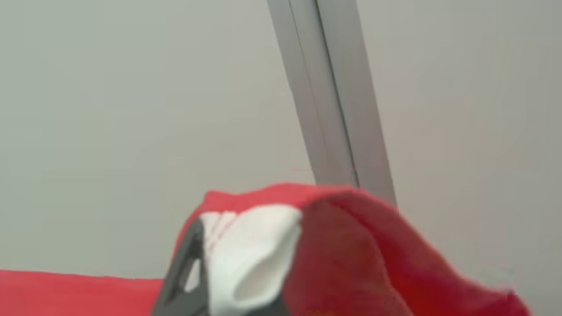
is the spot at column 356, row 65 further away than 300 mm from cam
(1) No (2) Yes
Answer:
2
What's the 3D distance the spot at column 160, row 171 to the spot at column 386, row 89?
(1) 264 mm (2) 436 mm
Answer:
1
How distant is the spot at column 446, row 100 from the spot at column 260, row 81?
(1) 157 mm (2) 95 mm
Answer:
1
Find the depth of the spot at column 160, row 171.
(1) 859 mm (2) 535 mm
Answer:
2
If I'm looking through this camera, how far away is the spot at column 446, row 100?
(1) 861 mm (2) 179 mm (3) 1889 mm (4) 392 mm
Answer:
4
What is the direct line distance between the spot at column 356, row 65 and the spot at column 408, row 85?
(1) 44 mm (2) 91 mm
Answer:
1
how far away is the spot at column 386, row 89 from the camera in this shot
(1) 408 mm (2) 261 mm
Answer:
1
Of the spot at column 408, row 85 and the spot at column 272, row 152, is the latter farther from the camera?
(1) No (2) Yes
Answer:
2
